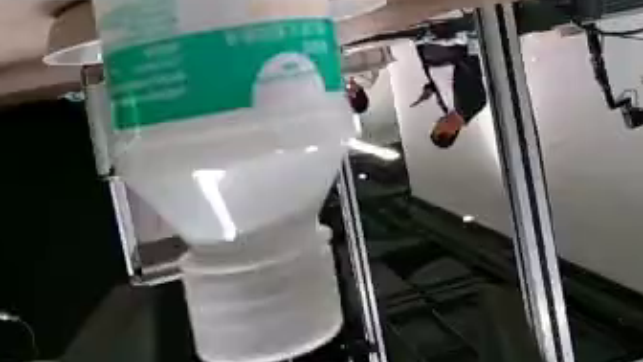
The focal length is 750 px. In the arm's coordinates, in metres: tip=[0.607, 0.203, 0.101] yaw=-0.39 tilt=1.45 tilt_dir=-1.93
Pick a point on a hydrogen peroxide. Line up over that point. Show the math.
Hydrogen peroxide: at (213, 83)
Where the gripper would land: (320, 312)
Gap right in the picture ≈ -0.006 m
Gap up in the picture ≈ 0.026 m
Picture right, in the arm's axes = (cos(yaw), sin(yaw)) = (cos(-0.39), sin(-0.39)) = (0.925, -0.380)
Picture up, in the arm's axes = (-sin(yaw), cos(yaw)) = (0.380, 0.925)
Move = gap right × picture right + gap up × picture up = -0.006 × (0.925, -0.380) + 0.026 × (0.380, 0.925) = (0.004, 0.026) m
Target = tip + move = (0.607, 0.203) + (0.004, 0.026) = (0.611, 0.229) m
Distance to move = √(0.004² + 0.026²) = 0.026 m
Already lined up (within 0.02 m)? 0.026 ≥ 0.02, so no
